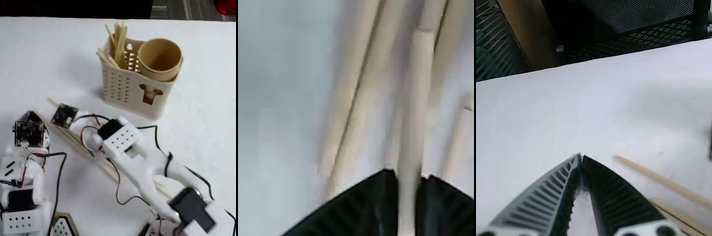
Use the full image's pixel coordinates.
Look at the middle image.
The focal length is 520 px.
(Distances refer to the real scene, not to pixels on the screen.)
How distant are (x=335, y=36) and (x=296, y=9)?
0.01 m

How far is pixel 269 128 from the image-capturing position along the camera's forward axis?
0.507ft

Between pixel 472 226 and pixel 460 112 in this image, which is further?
pixel 460 112

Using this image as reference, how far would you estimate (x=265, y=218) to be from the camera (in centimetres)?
16.2

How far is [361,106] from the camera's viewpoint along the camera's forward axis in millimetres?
152

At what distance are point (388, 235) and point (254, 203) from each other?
49 mm

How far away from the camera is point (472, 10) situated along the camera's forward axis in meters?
0.14

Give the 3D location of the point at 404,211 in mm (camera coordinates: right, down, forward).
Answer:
(13, 26, 143)

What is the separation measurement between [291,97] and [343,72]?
0.02 m

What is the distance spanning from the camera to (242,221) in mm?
162

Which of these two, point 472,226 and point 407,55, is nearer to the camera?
point 472,226

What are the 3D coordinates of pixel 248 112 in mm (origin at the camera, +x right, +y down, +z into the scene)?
(-30, -2, 154)

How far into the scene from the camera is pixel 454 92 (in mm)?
150

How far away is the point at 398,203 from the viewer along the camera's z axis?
139 millimetres

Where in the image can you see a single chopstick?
(418, 104)

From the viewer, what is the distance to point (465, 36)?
14.5 cm

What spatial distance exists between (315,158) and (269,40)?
0.04 m
